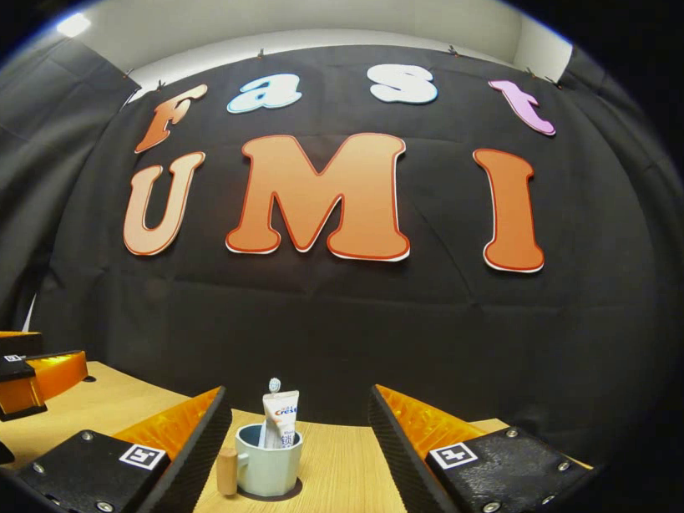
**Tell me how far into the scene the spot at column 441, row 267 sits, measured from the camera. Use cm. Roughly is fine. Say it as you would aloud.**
forty-five centimetres

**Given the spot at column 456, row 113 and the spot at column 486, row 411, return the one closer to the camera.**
the spot at column 486, row 411

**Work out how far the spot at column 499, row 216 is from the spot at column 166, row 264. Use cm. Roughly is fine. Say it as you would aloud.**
seventy-one centimetres

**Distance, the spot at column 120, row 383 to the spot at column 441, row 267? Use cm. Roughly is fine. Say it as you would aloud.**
seventy-five centimetres

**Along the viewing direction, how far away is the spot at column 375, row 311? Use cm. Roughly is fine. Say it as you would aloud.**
forty-five centimetres

